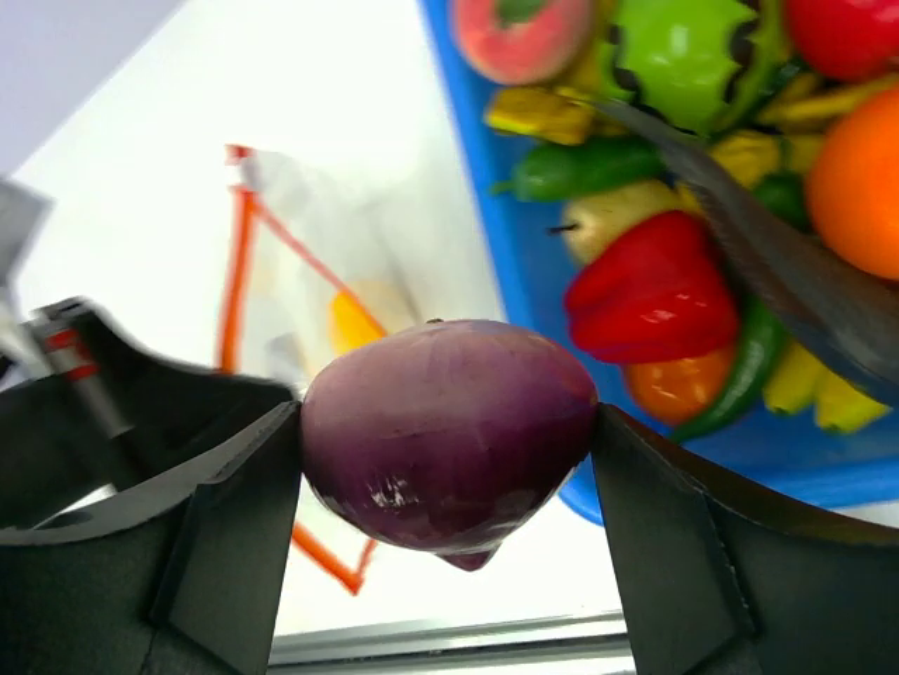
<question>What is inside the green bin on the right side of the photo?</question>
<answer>The bin is actually blue, and it holds colourful fruit and vegetable shapes.</answer>
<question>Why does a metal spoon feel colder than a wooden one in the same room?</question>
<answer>Metal conducts heat away from your hand faster than wood does.</answer>
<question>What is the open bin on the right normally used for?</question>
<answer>Storing or carrying things</answer>
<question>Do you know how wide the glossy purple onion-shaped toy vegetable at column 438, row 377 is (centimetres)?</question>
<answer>about 5.5 cm</answer>
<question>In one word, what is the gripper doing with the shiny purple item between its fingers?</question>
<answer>Holding</answer>
